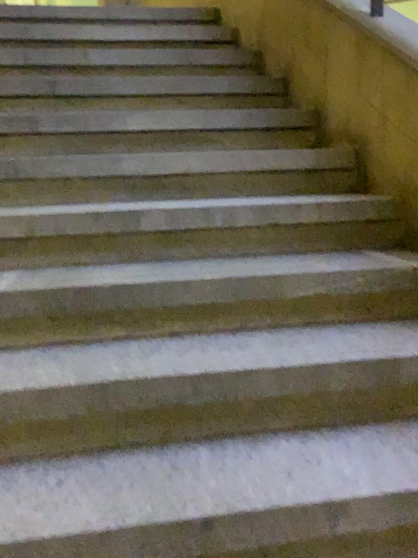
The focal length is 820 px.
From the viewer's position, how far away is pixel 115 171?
8.58ft

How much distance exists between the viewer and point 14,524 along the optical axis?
1378 mm

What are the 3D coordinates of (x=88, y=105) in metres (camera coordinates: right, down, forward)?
(-0.45, -0.65, 3.03)

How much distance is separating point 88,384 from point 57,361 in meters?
0.09

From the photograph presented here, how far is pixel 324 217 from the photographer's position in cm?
258

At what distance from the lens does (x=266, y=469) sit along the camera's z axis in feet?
5.27

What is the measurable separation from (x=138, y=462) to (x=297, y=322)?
651mm

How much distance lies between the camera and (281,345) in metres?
1.86

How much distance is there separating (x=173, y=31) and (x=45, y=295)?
227cm

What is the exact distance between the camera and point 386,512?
1.59 meters

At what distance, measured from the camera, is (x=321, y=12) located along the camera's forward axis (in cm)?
303

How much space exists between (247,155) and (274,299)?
2.56 ft

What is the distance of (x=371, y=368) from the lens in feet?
6.15

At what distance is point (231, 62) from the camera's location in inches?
143

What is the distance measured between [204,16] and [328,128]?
1.48 metres

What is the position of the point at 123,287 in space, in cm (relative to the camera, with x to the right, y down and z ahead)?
(-21, 2, 206)

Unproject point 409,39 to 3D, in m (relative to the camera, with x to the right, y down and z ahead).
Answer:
(0.66, -0.78, 2.66)
